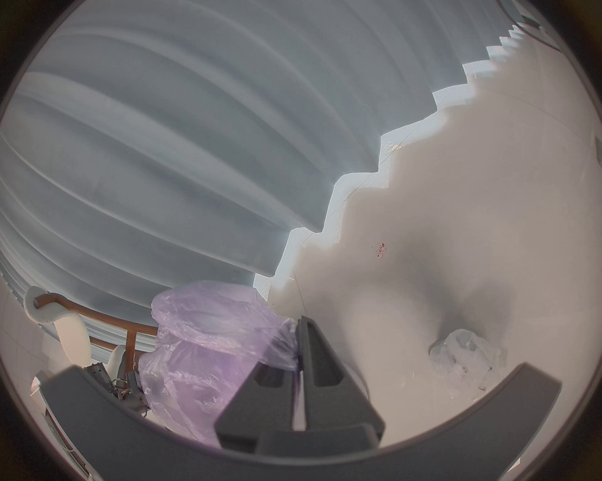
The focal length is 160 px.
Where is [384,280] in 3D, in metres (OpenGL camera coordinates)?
(0.157, -0.073, -0.279)

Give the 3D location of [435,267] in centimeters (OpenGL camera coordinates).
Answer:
(21.8, -4.3, -21.4)

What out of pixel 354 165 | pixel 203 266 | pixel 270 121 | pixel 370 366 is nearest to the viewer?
pixel 370 366

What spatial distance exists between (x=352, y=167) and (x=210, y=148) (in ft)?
1.07

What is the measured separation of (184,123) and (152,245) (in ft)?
1.15

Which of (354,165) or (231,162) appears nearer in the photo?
(231,162)

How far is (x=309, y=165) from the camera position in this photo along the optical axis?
0.38 m

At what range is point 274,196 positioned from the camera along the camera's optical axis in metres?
0.33

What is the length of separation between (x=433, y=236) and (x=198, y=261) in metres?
0.59

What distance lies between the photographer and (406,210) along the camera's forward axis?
0.28 metres

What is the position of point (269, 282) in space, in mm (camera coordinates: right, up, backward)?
(-99, -133, -506)

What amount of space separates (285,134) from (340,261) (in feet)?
1.03

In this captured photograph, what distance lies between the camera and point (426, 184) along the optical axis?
0.26 meters

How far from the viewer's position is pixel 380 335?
9.56 inches

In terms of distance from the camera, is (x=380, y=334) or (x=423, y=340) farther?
(x=380, y=334)

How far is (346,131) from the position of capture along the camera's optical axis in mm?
288

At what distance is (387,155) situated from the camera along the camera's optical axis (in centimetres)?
35.1

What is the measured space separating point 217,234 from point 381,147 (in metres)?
0.47

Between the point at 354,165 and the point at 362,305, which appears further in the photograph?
the point at 354,165

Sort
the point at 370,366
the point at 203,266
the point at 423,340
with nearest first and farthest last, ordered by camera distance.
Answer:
the point at 423,340 < the point at 370,366 < the point at 203,266

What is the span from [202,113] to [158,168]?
16.8cm

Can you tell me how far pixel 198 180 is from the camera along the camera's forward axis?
32.9 cm

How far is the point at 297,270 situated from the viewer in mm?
467
